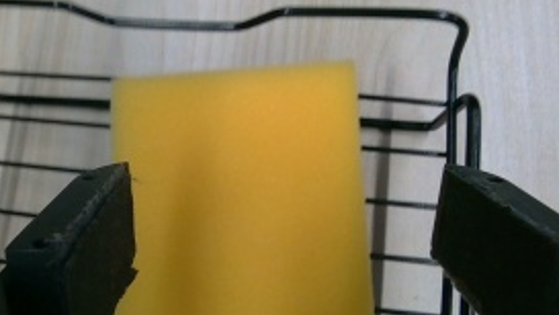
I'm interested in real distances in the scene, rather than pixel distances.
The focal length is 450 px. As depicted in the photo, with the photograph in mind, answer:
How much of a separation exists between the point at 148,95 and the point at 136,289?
0.05 metres

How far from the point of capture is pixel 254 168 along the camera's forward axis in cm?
11.9

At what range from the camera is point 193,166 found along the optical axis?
120 mm

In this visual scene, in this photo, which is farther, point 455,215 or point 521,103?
point 521,103

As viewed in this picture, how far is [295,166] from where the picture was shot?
0.389 ft

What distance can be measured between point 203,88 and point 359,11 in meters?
0.06

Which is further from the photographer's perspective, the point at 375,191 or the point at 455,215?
the point at 375,191

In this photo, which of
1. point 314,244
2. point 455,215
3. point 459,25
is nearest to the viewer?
point 455,215

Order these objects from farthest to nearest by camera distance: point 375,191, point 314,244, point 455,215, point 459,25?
point 375,191
point 459,25
point 314,244
point 455,215

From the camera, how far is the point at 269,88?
0.12 meters

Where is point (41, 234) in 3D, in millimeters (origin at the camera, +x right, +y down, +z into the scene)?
(-37, 12, 66)

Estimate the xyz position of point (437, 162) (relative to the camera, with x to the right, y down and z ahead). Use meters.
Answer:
(0.063, 0.002, 0.185)

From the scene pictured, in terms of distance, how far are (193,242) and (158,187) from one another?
1.8cm

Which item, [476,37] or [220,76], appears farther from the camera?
[476,37]

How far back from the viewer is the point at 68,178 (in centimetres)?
19.0

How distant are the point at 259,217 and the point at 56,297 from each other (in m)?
0.06

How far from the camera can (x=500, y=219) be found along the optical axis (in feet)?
0.27

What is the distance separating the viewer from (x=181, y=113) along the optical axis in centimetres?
12.2

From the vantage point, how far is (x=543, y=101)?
0.19 metres

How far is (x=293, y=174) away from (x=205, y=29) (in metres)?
0.10

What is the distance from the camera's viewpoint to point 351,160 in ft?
0.39

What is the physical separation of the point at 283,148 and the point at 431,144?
0.297ft

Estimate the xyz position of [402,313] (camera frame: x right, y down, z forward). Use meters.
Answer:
(0.047, 0.061, 0.174)
